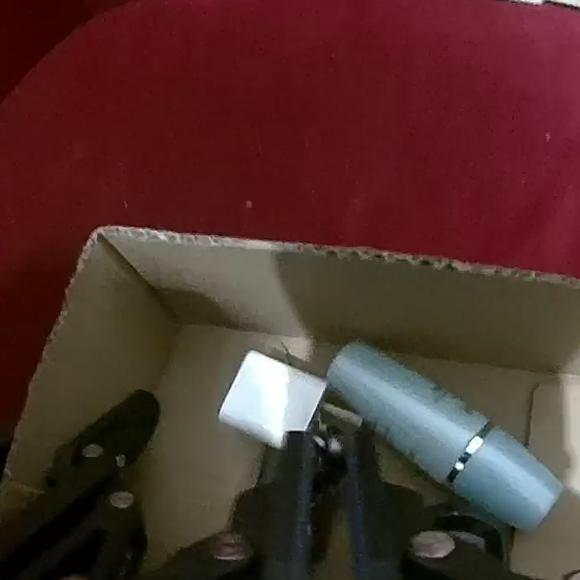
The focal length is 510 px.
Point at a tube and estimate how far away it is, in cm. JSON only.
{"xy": [441, 436], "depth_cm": 14.9}
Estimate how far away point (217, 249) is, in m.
0.148
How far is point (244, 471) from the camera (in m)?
0.179
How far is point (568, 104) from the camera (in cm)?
22.0
